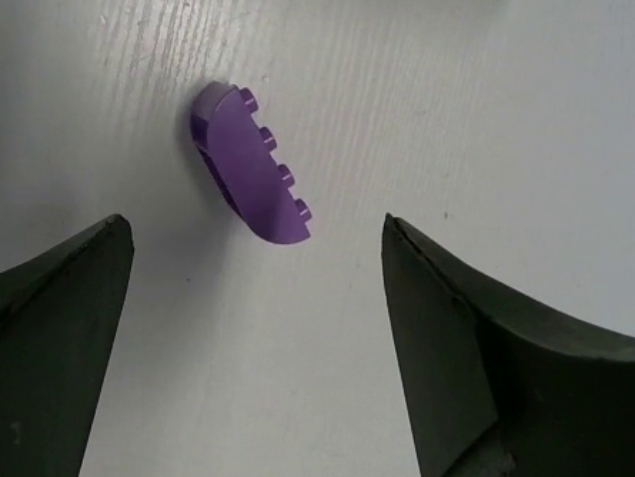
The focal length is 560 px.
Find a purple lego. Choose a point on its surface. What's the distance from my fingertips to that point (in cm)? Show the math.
Where the fingertips would meet: pixel (255, 229), depth ≈ 14.9 cm
Purple lego: pixel (236, 147), depth ≈ 19.5 cm
Ahead = object depth − fingertip depth = 19.5 − 14.9 = 4.6 cm
Right of the fingertips ≈ -0.9 cm
Down from the fingertips ≈ -2.3 cm
Total distance = √(ahead² + right² + down²) = √(4.6² + (-0.9)² + (-2.3)²) = 5.2 cm
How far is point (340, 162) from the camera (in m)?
0.244
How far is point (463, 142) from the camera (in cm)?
26.3
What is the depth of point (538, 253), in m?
0.295
